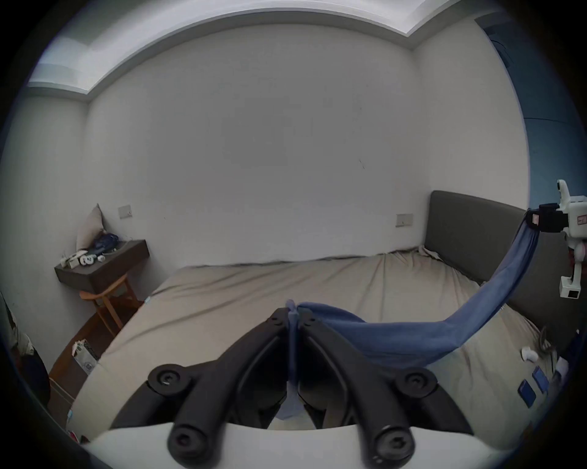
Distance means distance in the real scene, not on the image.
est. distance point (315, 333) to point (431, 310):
84.3 centimeters
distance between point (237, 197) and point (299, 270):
58.8 centimeters
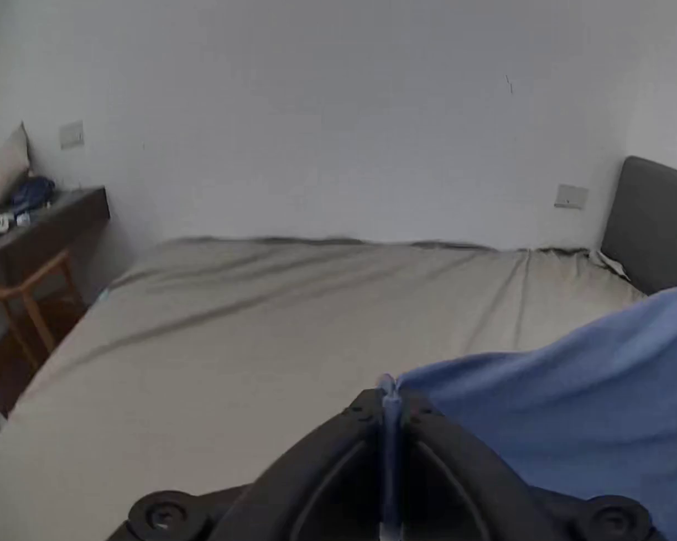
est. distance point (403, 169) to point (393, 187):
7.4 centimeters
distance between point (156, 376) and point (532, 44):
150.7 centimeters
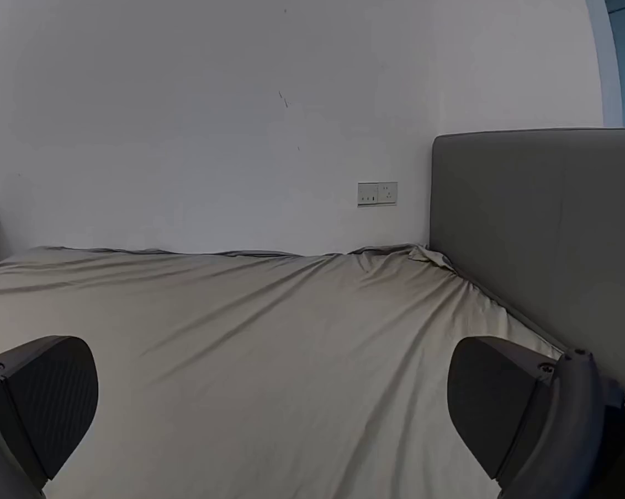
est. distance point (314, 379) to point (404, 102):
112.3 centimeters
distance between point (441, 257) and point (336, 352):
69.5 centimeters
